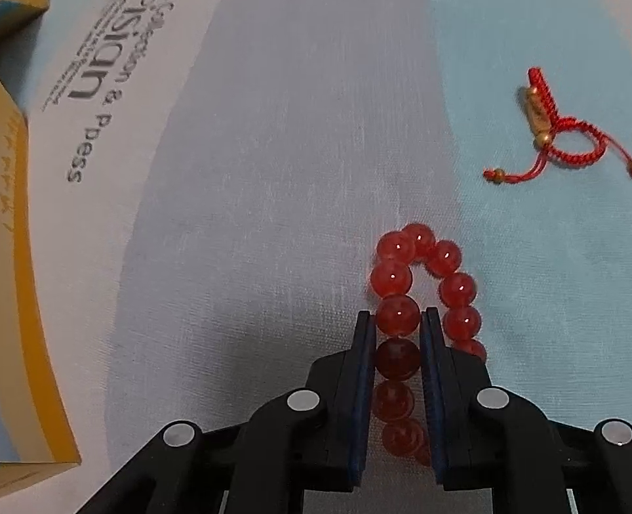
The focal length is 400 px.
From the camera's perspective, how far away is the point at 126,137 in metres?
0.201

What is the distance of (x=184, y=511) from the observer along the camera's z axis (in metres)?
0.056

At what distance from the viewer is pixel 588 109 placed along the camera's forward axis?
174 millimetres

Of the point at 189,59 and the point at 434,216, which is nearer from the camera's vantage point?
the point at 434,216

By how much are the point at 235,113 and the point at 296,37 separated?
6.5 cm

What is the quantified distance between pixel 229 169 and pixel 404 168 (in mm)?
81

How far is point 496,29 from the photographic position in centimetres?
20.4

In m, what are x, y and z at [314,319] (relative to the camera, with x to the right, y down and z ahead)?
(-0.001, 0.024, 0.153)

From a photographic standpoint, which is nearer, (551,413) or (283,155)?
(551,413)

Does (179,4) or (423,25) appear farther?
(179,4)

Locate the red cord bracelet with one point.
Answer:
[556,132]

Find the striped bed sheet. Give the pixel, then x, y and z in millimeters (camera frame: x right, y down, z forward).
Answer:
(333, 74), at (6, -96, 199)

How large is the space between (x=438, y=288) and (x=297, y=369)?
6.1 centimetres

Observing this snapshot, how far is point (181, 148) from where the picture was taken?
0.628 ft

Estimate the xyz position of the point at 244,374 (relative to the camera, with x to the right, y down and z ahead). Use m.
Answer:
(-0.028, 0.044, 0.148)

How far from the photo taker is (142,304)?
0.537 feet

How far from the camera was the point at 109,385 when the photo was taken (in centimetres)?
15.3

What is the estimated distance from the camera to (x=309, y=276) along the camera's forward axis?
159 millimetres

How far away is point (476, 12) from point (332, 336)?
21.9cm
